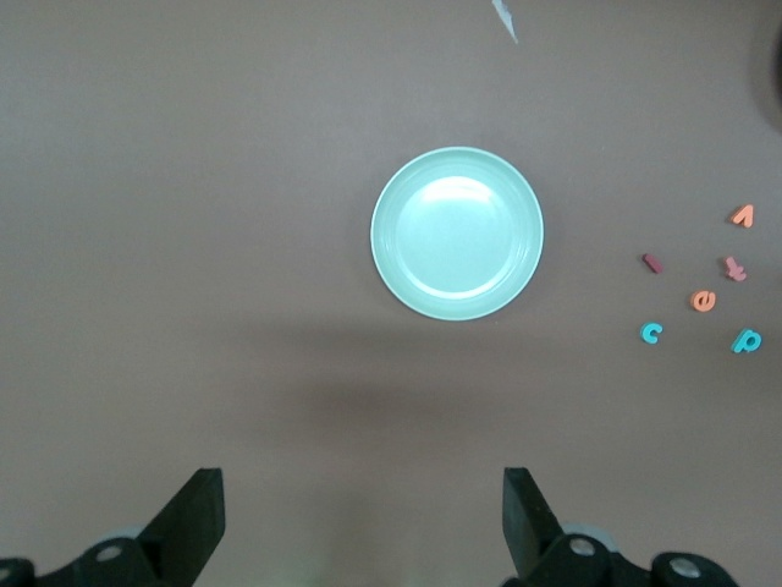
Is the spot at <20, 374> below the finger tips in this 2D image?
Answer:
No.
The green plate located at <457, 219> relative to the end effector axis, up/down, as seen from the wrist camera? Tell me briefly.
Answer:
A correction of 12.1 centimeters up.
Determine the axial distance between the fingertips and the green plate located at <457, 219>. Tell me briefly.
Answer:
40.8 centimeters ahead.
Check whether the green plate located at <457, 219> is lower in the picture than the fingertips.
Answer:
No.
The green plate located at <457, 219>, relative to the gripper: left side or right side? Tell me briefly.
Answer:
Right, judging by the image.
